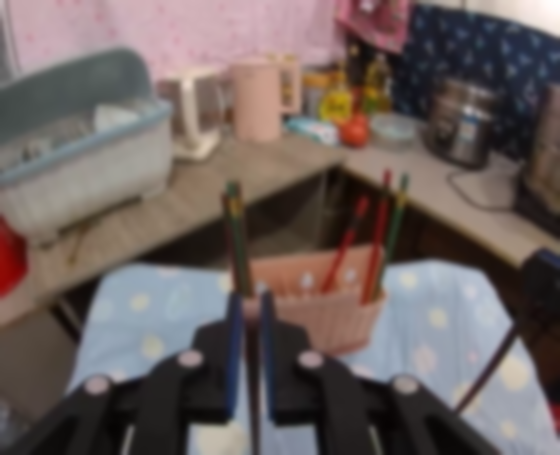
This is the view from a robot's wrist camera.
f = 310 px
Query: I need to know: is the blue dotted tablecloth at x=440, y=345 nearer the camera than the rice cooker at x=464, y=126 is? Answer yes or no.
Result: Yes
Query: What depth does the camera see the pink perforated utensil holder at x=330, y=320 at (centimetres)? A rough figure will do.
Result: ~35 centimetres
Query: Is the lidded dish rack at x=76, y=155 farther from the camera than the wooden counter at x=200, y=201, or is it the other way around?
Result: The wooden counter
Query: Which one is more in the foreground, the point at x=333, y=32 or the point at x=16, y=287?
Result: The point at x=16, y=287
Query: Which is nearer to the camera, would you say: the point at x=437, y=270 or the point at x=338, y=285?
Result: The point at x=338, y=285
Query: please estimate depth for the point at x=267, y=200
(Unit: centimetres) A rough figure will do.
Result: ~112 centimetres
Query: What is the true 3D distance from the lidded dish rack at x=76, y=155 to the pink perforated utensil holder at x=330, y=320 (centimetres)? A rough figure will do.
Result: ~47 centimetres
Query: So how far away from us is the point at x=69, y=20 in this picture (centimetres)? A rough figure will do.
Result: ~47 centimetres
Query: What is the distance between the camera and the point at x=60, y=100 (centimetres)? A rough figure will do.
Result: ~54 centimetres
